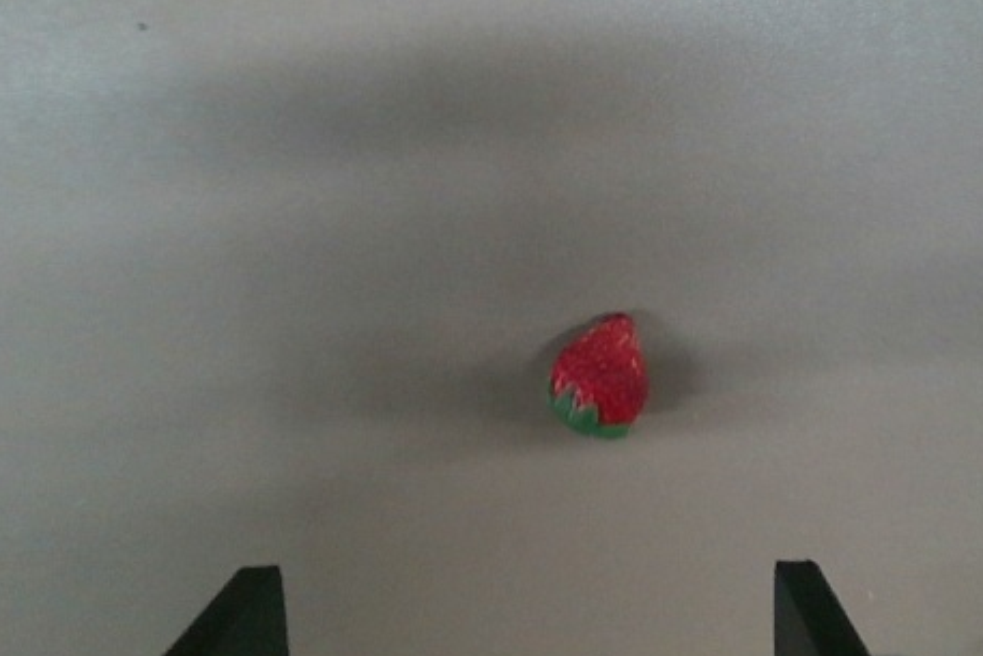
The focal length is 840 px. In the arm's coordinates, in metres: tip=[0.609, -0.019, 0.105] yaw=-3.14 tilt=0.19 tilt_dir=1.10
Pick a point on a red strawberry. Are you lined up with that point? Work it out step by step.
Red strawberry: at (596, 371)
Where the gripper would land: (574, 384)
Error right in the picture ≈ 0.007 m
Error up in the picture ≈ 0.004 m
Picture right, in the arm's axes = (cos(yaw), sin(yaw)) = (cos(-3.14), sin(-3.14)) = (-1.000, -0.002)
Picture up, in the arm's axes = (-sin(yaw), cos(yaw)) = (0.002, -1.000)
Move = error right * picture right + error up * picture up = 0.007 * (-1.000, -0.002) + 0.004 * (0.002, -1.000) = (-0.007, -0.004) m
New position = tip + move = (0.609, -0.019) + (-0.007, -0.004) = (0.602, -0.023) m
Length of the move = sqrt((-0.007)^2 + (-0.004)^2) = 0.008 m
Lined up (within 0.02 m)? 0.008 < 0.02, so yes
